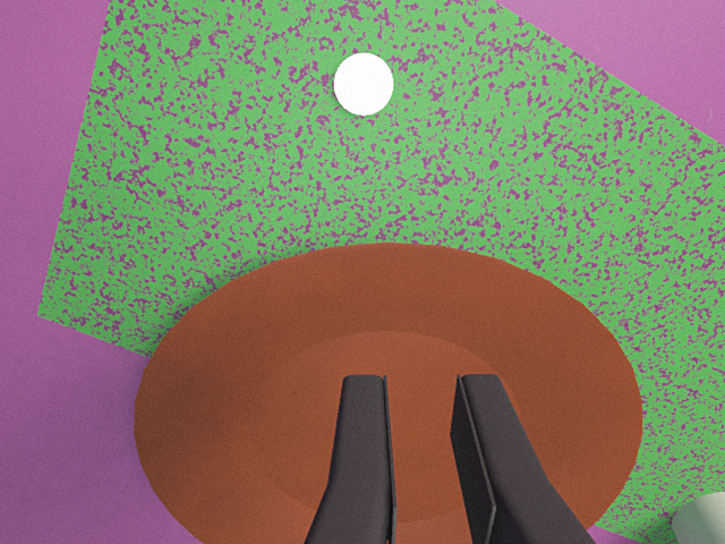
depth at the coin at pixel (364, 83): 178 mm
the plate at pixel (403, 321) depth: 224 mm
est. distance the plate at pixel (403, 321) to the coin at pixel (364, 83): 102 mm
depth to the spot at (58, 211): 209 mm
distance the spot at (233, 414) to the spot at (476, 337): 128 mm
the spot at (58, 211) / the spot at (262, 458) distance: 161 mm
the spot at (233, 414) observed depth: 254 mm
